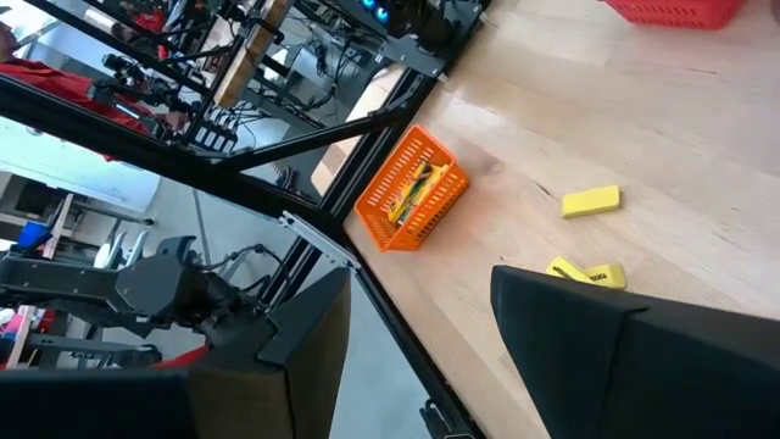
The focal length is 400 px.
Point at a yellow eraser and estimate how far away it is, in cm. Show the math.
Location: (597, 200)
Edges: (561, 206), (619, 196)
Size in pixels = √((619 - 561)² + (206 - 196)²) = 59 px
Real size ≈ 5.4 cm
Depth = focal length · real size / size in pixels = 400 · 5.4 / 59 = 36.6 cm
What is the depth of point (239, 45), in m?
1.71
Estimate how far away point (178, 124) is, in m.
1.91
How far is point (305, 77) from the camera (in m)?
2.85
